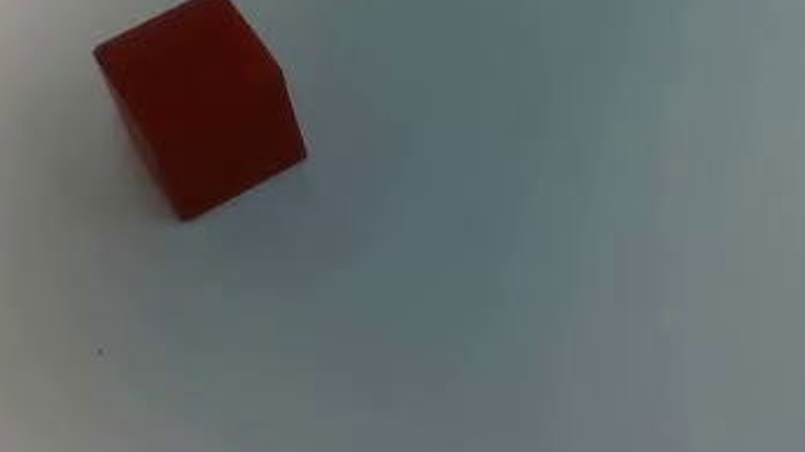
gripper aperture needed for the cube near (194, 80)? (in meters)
0.054 m
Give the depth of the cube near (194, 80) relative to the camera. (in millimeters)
464 mm
